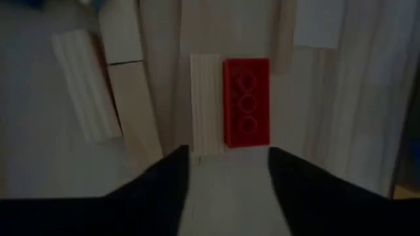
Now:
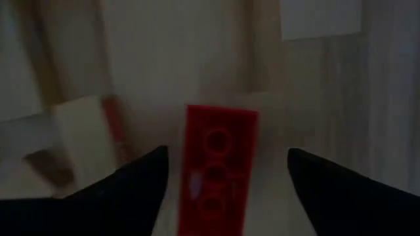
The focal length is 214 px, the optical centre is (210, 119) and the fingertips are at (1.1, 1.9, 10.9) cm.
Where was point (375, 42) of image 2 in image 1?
[344, 59]
